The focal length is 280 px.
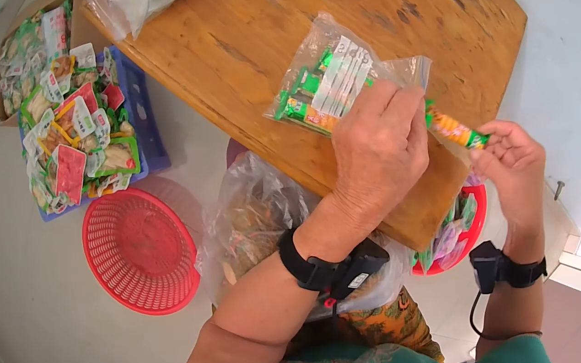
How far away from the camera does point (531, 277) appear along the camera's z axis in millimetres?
232

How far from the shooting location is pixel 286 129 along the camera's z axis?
11.73 inches

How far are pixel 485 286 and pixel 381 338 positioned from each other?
166 millimetres

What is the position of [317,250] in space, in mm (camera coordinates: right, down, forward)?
(22, 61, 245)

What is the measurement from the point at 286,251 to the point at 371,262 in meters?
0.085

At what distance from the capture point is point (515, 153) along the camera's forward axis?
9.27 inches

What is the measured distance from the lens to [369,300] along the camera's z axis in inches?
12.57

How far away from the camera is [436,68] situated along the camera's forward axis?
306mm

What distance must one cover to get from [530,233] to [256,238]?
0.309 metres

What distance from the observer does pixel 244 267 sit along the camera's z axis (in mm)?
300

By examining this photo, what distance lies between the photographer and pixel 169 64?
27.2cm

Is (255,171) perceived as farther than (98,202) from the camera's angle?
No

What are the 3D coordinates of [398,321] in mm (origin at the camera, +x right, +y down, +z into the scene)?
(141, 207, 347)

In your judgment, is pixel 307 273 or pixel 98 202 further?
pixel 98 202

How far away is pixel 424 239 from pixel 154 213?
0.721 meters

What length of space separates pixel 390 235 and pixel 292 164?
0.522 feet

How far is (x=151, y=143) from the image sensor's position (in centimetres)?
67.7

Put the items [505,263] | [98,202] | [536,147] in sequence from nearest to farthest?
[536,147], [505,263], [98,202]

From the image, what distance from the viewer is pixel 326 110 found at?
0.276 meters

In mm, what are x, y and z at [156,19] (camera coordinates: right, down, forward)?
(-169, -178, 264)

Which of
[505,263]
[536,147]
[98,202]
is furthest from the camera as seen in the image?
[98,202]

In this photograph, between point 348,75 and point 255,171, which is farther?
point 255,171

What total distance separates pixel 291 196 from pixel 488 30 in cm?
39.2
